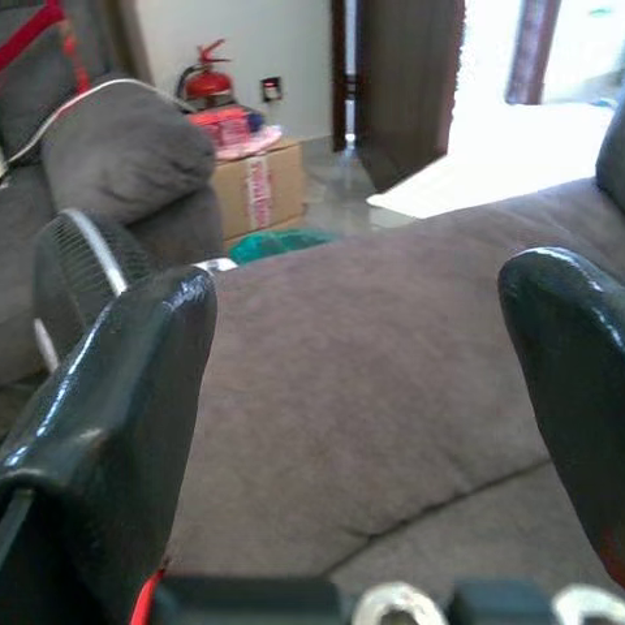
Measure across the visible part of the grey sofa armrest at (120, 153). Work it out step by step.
Real span: about 26.0 cm
Edges: (52, 189), (187, 119)
Span in the image = sqrt((187 - 52)^2 + (189 - 119)^2) = 152 px
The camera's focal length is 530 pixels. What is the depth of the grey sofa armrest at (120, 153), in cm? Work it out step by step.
Distance from the camera = focal length * real span / span in the image = 530 * 26.0 / 152 = 90.7 cm
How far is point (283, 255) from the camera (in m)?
0.53
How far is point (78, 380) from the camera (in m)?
0.06
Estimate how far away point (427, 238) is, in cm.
54.7
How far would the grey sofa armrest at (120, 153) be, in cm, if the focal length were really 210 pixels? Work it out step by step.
Distance from the camera = focal length * real span / span in the image = 210 * 26.0 / 152 = 35.9 cm
